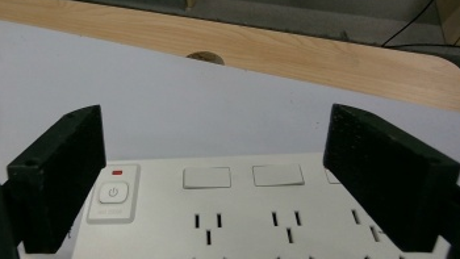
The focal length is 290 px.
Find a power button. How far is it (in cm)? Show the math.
Position in the image: (113, 191)
Opposite edges: (100, 192), (128, 192)
Size in the image = 128 − 100 = 28 px
Actual size ≈ 1.8 cm
Distance from the camera = focal length × actual size / size in the image = 290 × 1.8 / 28 = 18.6 cm
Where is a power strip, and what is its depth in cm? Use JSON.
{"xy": [243, 207], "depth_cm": 16.6}
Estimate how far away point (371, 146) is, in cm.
8.3
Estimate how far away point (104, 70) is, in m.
0.298
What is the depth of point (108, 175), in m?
0.186
